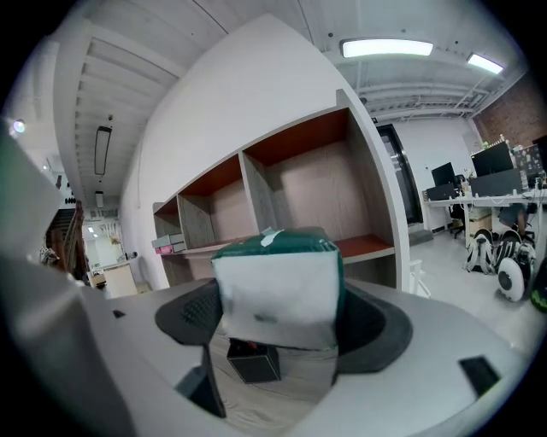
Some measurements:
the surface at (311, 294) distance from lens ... 6.1 centimetres
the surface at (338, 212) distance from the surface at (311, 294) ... 29.7 centimetres
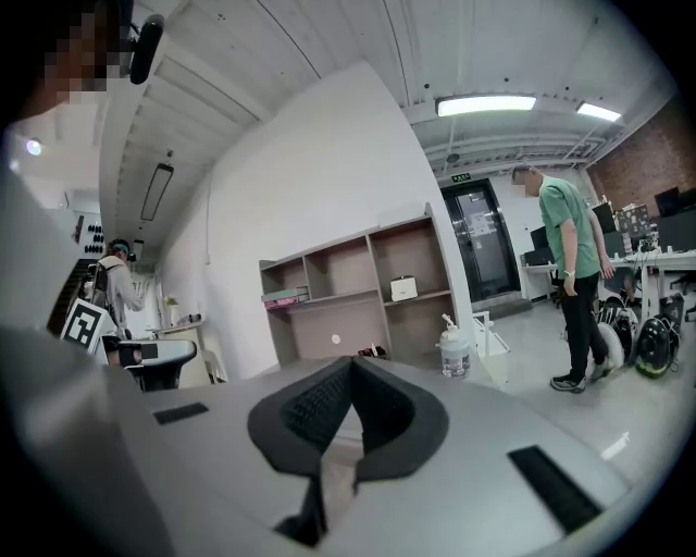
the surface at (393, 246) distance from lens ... 70.5 centimetres
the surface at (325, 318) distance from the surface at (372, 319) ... 24.7 centimetres
